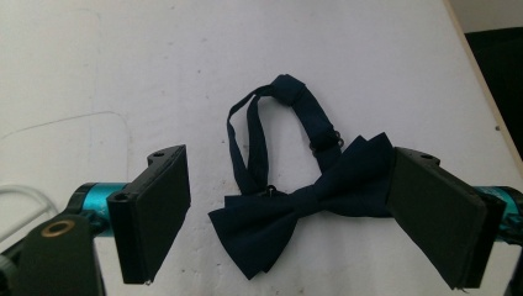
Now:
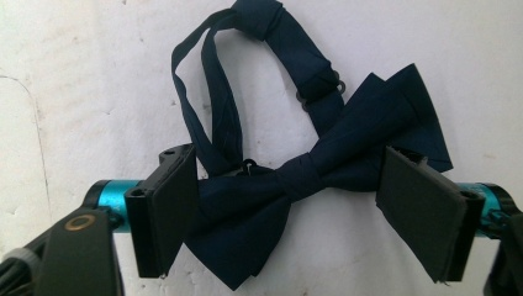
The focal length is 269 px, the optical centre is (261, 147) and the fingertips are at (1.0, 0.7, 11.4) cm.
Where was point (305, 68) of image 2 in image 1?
[316, 127]
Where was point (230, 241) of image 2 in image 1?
[251, 241]
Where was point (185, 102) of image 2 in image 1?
[233, 142]
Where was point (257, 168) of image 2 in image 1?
[276, 192]
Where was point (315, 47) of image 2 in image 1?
[324, 114]
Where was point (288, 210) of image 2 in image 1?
[295, 223]
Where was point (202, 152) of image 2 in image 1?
[240, 177]
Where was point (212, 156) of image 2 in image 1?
[246, 180]
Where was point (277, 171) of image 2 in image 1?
[289, 195]
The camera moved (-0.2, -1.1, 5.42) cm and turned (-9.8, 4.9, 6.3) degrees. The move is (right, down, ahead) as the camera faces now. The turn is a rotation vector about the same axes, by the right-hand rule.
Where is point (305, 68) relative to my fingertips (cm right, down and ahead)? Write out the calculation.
Same point in image 1: (316, 127)
Lens distortion: small
Corrected for the turn = (316, 127) rotated by (9.8, -4.9, -6.3) degrees = (289, 76)
Disparity in x = 289 - 305 = -16 px
Pixels from centre = 289 - 261 = 28 px
Depth = (focal length * move right - pixels from centre * move ahead) / disparity = (269 * (-0.2) - 28 * 5.42) / (-16) = (-53.8 - 151.76) / (-16) = -205.56 / (-16) = 12.8 cm
Right of the camera = (x - centre x) * depth / focal length = (305 - 261) * 12.8 / 269 = 2.1 cm
Down from the camera = (y - centre y) * depth / focal length = (68 - 147) * 12.8 / 269 = -3.8 cm
From the fingertips = (right, down, depth) - fingertips = (2.1, -3.8, 12.8) - (1.0, 0.7, 11.4) = (1.1, -4.5, 1.4) cm
Would the fingertips close on that exact spot? no
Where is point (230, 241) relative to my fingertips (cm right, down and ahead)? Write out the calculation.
Same point in image 1: (251, 241)
Lens distortion: small
Corrected for the turn = (251, 241) rotated by (9.8, -4.9, -6.3) degrees = (236, 194)
Disparity in y = 194 - 241 = -47 px
Pixels from centre = 194 - 147 = 47 px
Depth = (focal length * move down - pixels from centre * move ahead) / disparity = (269 * (-1.1) - 47 * 5.42) / (-47) = (-295.9 - 254.74) / (-47) = -550.64 / (-47) = 11.7 cm
Right of the camera = (x - centre x) * depth / focal length = (230 - 261) * 11.7 / 269 = -1.3 cm
Down from the camera = (y - centre y) * depth / focal length = (241 - 147) * 11.7 / 269 = 4.1 cm
From the fingertips = (right, down, depth) - fingertips = (-1.3, 4.1, 11.7) - (1.0, 0.7, 11.4) = (-2.3, 3.4, 0.3) cm
Would the fingertips close on that exact spot? no
